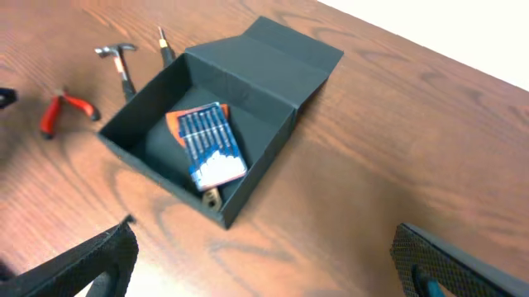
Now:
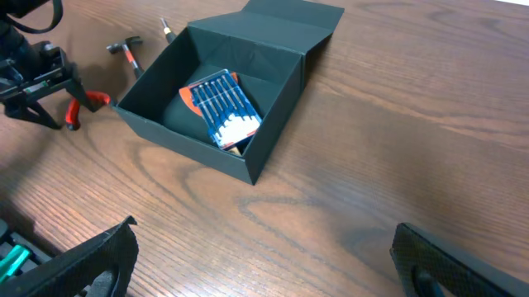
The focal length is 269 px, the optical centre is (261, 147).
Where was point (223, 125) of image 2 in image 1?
[206, 163]
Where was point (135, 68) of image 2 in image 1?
[124, 80]
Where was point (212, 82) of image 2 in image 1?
[202, 113]
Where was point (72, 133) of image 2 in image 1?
[46, 142]
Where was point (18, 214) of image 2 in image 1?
out of view
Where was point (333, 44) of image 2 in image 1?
[327, 89]
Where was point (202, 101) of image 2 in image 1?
[188, 134]
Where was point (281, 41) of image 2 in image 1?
[277, 87]
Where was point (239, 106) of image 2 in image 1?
[224, 145]
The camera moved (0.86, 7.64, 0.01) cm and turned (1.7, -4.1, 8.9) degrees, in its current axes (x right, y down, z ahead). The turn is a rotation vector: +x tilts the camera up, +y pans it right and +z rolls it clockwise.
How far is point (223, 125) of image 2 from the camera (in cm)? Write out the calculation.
In image 1: (206, 163)
Lens distortion: small
Corrected for the turn = (206, 163) rotated by (-1.7, 4.1, -8.9) degrees = (229, 178)
Disparity in y = 178 − 125 = 53 px
Pixels from centre = 178 − 147 = 31 px
Depth = (focal length × move down − pixels from centre × move ahead) ÷ disparity = (269 × 7.64 − 31 × 0.01) ÷ 53 = (2055.16 − 0.31) ÷ 53 = 2054.85 ÷ 53 = 38.8 cm
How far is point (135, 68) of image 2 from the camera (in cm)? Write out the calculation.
In image 1: (124, 80)
Lens distortion: small
Corrected for the turn = (124, 80) rotated by (-1.7, 4.1, -8.9) degrees = (140, 110)
Disparity in y = 110 − 68 = 42 px
Pixels from centre = 110 − 147 = -37 px
Depth = (focal length × move down − pixels from centre × move ahead) ÷ disparity = (269 × 7.64 − (-37) × 0.01) ÷ 42 = (2055.16 − (-0.37)) ÷ 42 = 2055.53 ÷ 42 = 48.9 cm
